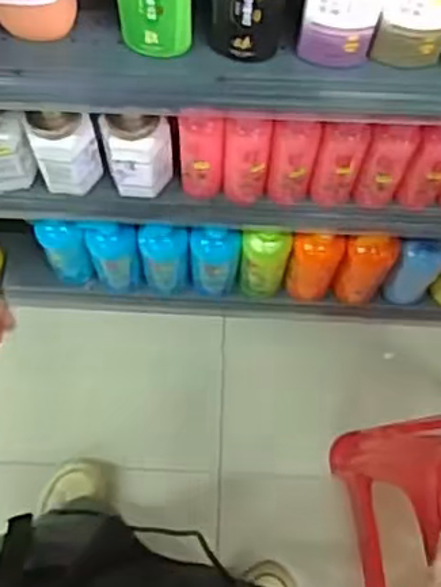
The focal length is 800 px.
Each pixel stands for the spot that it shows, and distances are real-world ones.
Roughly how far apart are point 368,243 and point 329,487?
0.485 m

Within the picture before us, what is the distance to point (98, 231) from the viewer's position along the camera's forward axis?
1.210 metres

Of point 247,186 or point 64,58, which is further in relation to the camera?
point 247,186

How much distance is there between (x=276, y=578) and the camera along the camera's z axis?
4.584ft

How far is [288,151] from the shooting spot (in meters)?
1.004

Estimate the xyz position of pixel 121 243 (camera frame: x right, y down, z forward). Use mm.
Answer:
(-154, -80, 1233)

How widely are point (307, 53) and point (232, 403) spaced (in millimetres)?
819

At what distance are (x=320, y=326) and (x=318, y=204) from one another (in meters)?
0.409

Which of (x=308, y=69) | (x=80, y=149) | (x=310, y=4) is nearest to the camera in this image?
(x=310, y=4)

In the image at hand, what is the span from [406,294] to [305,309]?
0.183 metres

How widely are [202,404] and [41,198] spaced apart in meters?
0.532

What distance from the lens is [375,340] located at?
1.474m

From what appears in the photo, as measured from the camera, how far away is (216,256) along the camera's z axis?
4.149 ft

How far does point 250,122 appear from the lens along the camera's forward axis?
0.969m

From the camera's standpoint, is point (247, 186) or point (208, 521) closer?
point (247, 186)

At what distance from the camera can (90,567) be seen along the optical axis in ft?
1.891

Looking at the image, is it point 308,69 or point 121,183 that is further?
point 121,183

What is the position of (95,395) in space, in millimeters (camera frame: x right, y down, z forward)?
(-236, 186, 1524)

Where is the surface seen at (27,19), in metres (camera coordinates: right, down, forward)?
(-0.198, -0.282, 0.784)

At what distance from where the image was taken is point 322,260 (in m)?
1.276

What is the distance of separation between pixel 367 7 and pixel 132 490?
97.1cm

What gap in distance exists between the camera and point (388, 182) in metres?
1.045

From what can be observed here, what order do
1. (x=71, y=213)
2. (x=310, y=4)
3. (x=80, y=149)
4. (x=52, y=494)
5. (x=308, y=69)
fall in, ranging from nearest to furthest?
(x=310, y=4), (x=308, y=69), (x=80, y=149), (x=71, y=213), (x=52, y=494)
